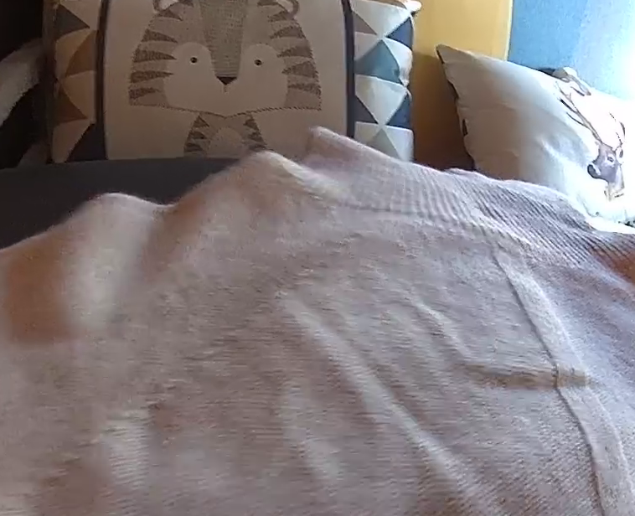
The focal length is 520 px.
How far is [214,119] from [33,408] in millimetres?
567

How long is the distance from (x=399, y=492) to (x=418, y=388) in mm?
41

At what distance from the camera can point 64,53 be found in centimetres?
62.0

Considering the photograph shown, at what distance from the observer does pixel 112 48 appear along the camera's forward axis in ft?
2.010

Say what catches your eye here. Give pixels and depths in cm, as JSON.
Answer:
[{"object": "tiger cushion", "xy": [227, 71], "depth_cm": 64.6}, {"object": "pale pink knitted sweater", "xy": [244, 373], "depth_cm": 15.6}, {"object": "deer cushion", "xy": [570, 147], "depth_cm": 74.2}]

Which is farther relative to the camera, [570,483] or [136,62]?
[136,62]

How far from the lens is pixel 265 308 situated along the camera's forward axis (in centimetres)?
18.1

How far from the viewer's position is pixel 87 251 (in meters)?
0.188

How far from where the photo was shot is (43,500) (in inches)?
4.32

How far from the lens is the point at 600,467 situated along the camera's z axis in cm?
14.7

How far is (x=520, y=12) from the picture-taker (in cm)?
81.1

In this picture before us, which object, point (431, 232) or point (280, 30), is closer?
point (431, 232)

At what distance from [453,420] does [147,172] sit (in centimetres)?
22.3

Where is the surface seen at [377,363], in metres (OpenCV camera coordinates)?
(0.020, 0.034, 0.167)

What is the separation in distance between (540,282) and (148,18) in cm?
60.4

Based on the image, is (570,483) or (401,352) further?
(401,352)

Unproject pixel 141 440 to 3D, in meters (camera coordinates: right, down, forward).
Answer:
(-0.049, 0.050, 0.131)

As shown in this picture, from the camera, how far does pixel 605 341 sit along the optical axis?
212mm
